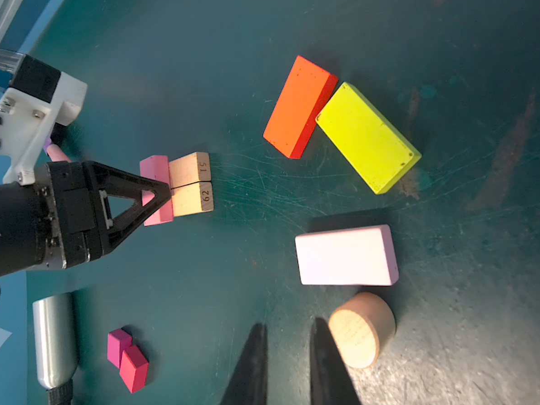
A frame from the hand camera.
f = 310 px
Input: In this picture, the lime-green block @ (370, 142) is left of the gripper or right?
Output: The lime-green block @ (370, 142)? right.
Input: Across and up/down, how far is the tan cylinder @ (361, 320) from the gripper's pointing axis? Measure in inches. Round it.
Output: The gripper should go 2 inches right and 2 inches down.
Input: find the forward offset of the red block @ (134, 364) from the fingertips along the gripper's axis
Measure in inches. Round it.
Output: Approx. 6 inches.
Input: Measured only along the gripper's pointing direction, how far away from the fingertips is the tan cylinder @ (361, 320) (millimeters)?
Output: That'd be 47 millimeters.
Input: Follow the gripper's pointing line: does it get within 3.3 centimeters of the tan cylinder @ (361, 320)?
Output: no
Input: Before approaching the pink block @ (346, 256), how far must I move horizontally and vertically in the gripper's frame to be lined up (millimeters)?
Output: In the tool frame, pointing the fingers straight at the pink block @ (346, 256) calls for a shift of 41 millimeters right and 40 millimeters down.
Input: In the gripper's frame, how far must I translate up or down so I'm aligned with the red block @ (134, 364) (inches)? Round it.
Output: The TCP, moving up or down in the end effector's frame to center on the red block @ (134, 364), needs to go 10 inches down.
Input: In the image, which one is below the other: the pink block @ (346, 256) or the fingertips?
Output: In the image, the fingertips are below the pink block @ (346, 256).
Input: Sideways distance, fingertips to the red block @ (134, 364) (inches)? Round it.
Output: Close to 6 inches left.
